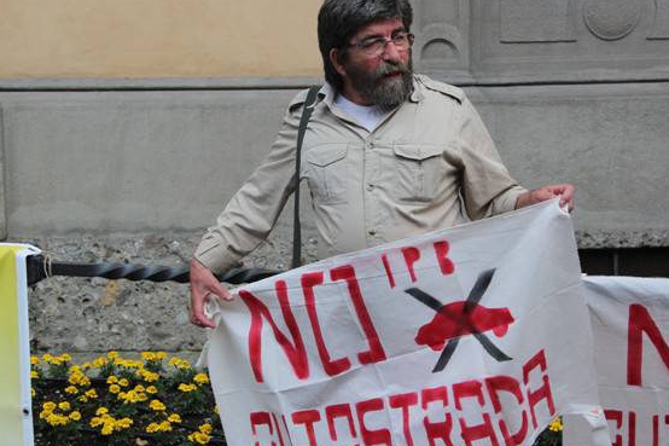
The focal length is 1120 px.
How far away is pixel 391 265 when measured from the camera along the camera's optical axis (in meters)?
3.35

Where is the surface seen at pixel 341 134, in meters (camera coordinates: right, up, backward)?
(0.02, 0.27, -3.46)

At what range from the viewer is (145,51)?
6.87 m

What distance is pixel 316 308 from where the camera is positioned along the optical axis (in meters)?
3.45

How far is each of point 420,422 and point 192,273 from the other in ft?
2.83

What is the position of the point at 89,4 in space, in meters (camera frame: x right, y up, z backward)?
(-1.49, 1.33, -6.85)

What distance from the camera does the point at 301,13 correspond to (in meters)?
6.78

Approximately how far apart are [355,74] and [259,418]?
1113 mm

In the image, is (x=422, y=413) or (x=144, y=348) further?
(x=144, y=348)

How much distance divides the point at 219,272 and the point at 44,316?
360cm

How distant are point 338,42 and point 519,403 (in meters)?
1.21

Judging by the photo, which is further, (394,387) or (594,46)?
(594,46)

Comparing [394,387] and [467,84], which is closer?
[394,387]

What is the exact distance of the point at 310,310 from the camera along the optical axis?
3456mm

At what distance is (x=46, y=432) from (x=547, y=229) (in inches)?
120

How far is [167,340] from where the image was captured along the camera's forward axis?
690 cm

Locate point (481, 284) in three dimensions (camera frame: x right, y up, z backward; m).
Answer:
(0.44, -0.18, -3.33)

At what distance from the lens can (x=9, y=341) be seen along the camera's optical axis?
141 inches

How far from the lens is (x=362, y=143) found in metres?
3.41

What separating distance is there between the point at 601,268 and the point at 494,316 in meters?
3.86

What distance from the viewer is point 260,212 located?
144 inches
